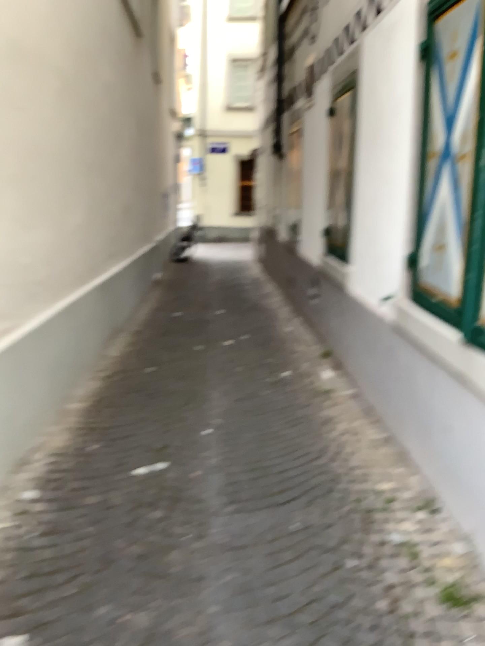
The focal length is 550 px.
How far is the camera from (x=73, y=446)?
10.4 feet

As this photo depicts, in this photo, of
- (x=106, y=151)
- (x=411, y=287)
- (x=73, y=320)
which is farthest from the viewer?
(x=106, y=151)

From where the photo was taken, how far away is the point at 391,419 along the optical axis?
3244mm

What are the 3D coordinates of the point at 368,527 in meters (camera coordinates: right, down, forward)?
(0.56, 0.93, 2.45)

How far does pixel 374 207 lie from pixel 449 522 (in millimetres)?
2067

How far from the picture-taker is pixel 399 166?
308cm

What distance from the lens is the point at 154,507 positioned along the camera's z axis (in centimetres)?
262

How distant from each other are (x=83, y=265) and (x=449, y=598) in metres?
3.41

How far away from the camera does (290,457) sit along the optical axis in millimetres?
3160

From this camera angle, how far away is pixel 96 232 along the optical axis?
471cm

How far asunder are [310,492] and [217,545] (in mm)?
622

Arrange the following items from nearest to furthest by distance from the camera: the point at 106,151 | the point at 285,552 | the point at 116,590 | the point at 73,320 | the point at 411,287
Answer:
the point at 116,590, the point at 285,552, the point at 411,287, the point at 73,320, the point at 106,151

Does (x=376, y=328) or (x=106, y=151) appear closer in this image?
(x=376, y=328)

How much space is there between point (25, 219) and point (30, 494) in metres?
1.45

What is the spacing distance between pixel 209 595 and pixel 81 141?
3.36 m

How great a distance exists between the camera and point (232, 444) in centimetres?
333

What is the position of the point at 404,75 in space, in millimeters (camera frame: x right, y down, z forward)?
(874, -1337, 2971)

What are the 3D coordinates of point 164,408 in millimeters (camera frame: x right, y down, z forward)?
(-560, 620, 3854)

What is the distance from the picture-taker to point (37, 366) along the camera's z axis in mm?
3219

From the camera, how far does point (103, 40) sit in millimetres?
4746

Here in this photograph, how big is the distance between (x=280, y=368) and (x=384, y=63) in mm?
2504

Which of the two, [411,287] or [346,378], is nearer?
[411,287]

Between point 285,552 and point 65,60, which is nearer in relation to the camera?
point 285,552
